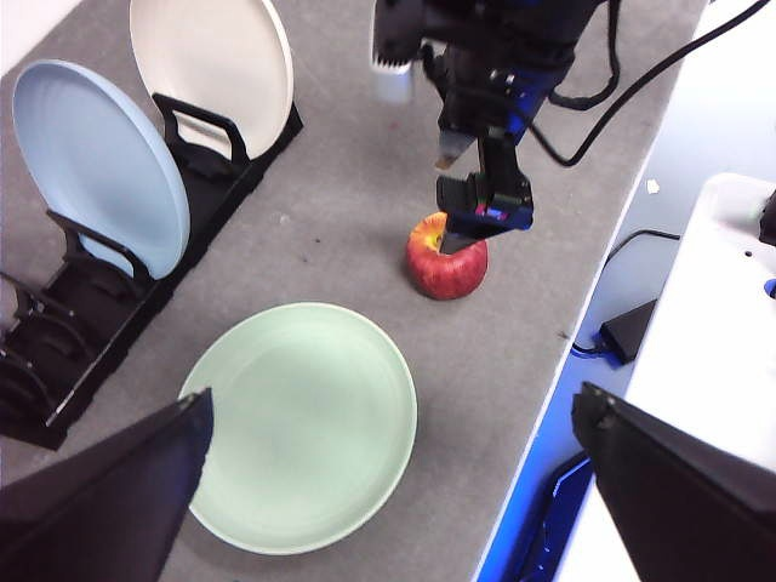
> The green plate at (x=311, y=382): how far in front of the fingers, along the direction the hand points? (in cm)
The green plate at (x=311, y=382): 30.4 centimetres.
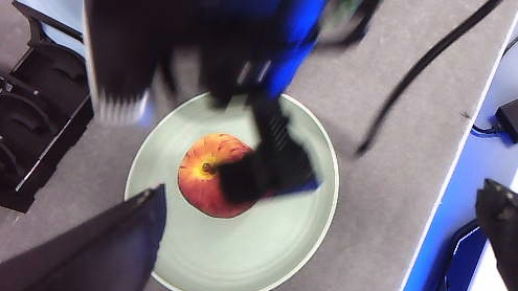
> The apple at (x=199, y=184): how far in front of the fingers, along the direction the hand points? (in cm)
The apple at (x=199, y=184): 23.7 centimetres.
